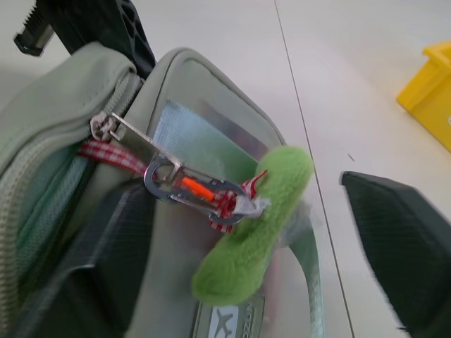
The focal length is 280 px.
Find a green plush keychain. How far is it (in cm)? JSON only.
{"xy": [254, 228], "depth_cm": 9.3}
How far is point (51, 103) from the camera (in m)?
0.08
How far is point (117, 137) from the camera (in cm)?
8.9
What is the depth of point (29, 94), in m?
0.09
